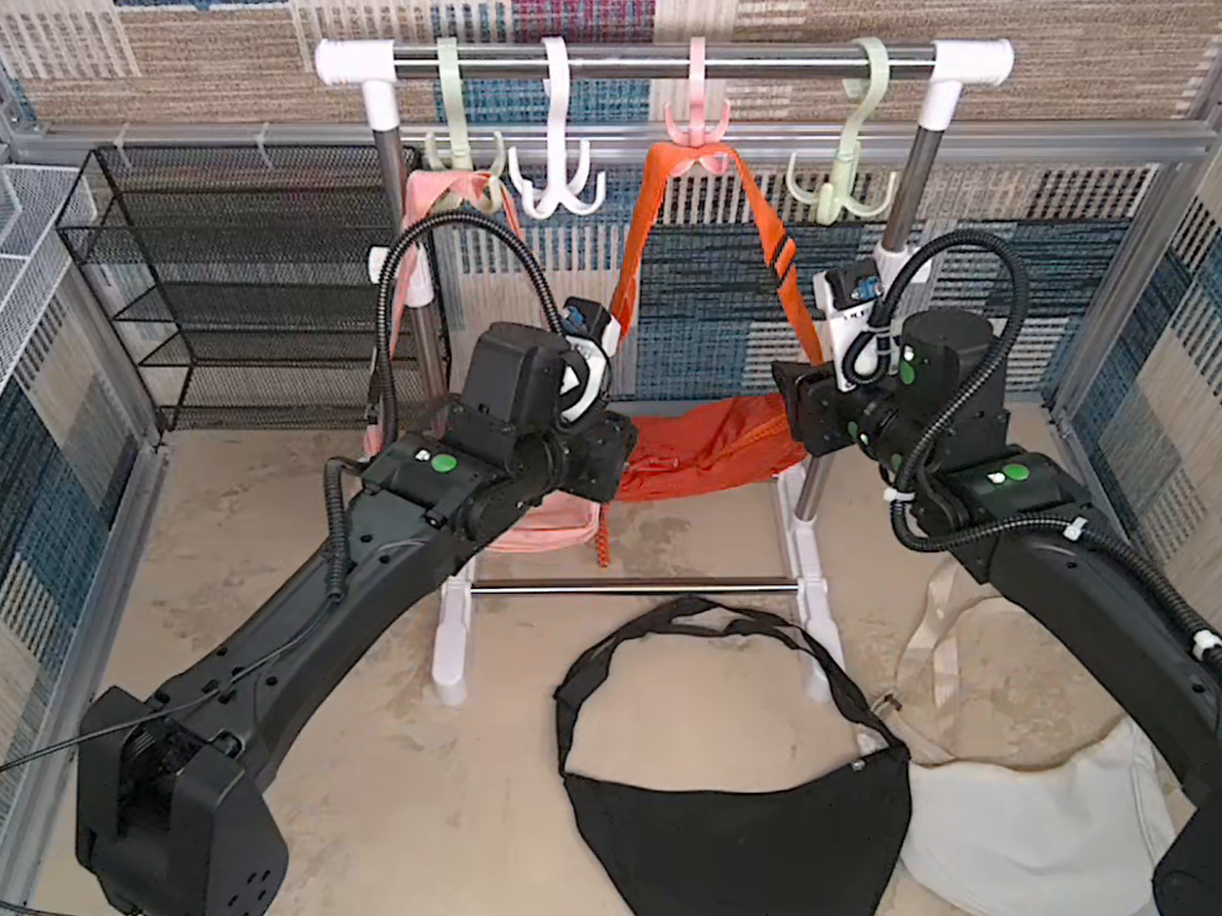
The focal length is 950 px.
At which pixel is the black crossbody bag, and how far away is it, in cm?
(755, 881), 82.9 cm
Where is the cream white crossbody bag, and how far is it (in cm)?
(1040, 807), 86.2 cm
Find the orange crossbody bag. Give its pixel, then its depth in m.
(670, 447), 0.995 m
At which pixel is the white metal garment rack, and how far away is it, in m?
(456, 592), 1.009 m
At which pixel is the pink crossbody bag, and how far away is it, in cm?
(554, 522), 93.4 cm
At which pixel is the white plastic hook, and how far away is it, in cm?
(541, 203), 72.9 cm
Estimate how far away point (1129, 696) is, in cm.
52.1
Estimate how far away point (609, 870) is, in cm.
84.9
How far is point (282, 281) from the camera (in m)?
1.111
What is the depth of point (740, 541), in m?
1.088
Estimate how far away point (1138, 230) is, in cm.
105.2
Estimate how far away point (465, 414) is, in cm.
62.5
